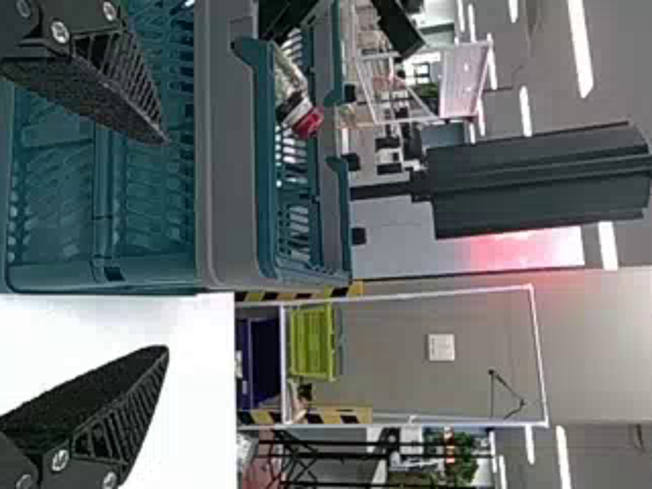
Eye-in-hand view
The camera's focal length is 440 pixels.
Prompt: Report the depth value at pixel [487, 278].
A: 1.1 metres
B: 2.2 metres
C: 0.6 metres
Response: B

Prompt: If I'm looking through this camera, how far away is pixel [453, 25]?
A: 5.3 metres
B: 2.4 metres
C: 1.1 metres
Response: A

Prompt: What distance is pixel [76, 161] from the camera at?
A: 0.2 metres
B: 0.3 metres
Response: B

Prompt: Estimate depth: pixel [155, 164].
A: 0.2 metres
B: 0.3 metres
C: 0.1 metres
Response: B

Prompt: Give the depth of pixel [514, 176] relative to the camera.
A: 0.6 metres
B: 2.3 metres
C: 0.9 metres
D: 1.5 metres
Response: D

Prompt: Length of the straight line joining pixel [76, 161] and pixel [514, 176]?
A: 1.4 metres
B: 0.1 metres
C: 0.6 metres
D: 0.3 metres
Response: A

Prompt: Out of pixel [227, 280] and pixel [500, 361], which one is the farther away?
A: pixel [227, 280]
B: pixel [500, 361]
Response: B

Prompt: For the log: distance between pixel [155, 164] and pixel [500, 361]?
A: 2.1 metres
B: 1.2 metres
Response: A

